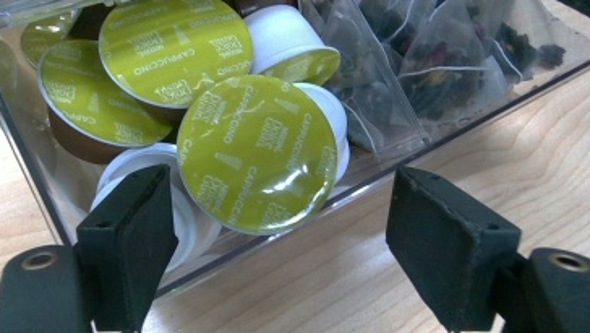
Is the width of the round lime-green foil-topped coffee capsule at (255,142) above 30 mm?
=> yes
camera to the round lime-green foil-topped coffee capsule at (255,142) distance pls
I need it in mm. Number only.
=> 112
